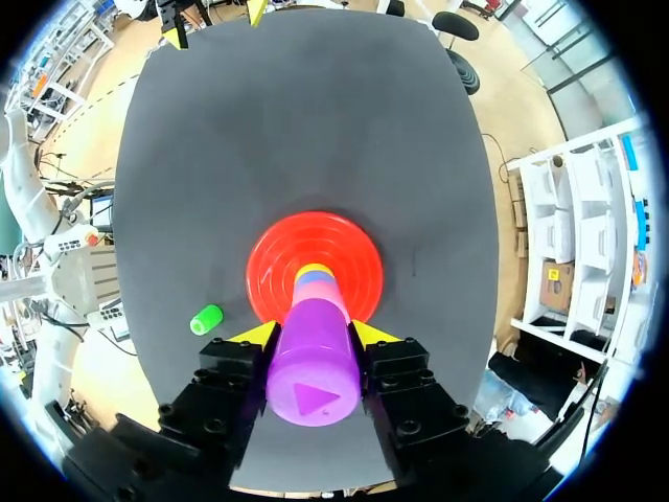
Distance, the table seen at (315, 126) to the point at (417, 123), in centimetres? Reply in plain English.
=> The Euclidean distance from the table seen at (315, 126) to the point at (417, 123) measures 15.7 cm.
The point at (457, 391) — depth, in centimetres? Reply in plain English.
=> The distance between the lens and the point at (457, 391) is 29.4 cm.
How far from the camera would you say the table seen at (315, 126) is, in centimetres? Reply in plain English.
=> The depth of the table seen at (315, 126) is 27.6 cm.
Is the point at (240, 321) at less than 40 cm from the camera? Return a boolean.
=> True
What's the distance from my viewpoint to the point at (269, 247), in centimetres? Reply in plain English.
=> From the viewpoint of this photo, the point at (269, 247) is 25.7 cm away.
